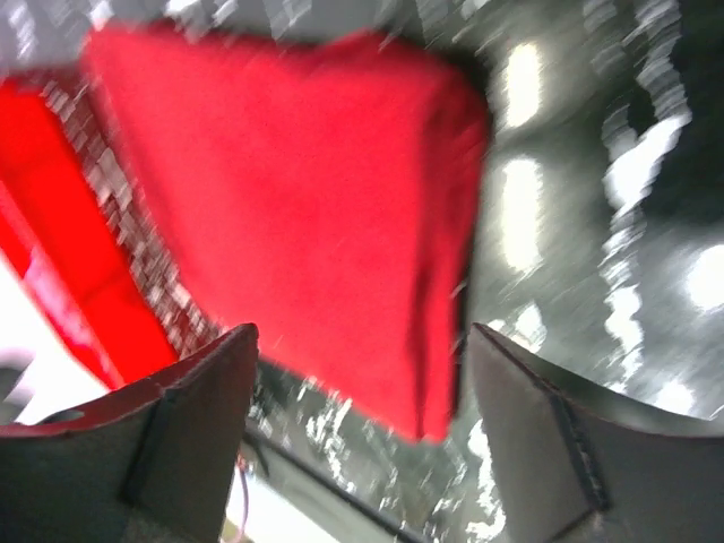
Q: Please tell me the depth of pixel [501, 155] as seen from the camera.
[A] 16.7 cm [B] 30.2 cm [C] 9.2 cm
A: A
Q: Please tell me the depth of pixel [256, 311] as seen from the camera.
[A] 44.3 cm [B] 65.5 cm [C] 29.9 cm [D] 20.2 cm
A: C
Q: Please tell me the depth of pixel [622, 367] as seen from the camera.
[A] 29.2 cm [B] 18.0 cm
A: B
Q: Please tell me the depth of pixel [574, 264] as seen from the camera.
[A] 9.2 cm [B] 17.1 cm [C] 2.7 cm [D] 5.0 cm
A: B
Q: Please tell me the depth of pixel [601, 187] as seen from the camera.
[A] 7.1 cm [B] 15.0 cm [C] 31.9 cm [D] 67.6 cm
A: B
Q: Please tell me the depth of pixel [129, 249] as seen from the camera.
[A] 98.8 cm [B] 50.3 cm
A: B
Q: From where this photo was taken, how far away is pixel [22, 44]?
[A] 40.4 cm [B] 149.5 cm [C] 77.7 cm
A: A
